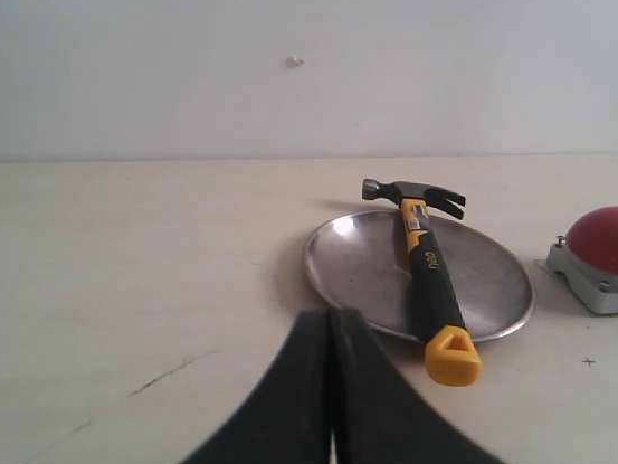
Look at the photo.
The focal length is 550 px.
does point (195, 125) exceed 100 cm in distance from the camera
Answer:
no
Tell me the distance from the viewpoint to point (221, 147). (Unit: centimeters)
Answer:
69.2 cm
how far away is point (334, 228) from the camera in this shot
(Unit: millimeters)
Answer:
537 mm
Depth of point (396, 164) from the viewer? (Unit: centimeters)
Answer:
72.2 cm
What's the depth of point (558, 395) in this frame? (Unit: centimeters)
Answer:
39.0 cm
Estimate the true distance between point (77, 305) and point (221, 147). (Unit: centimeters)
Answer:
31.0 cm
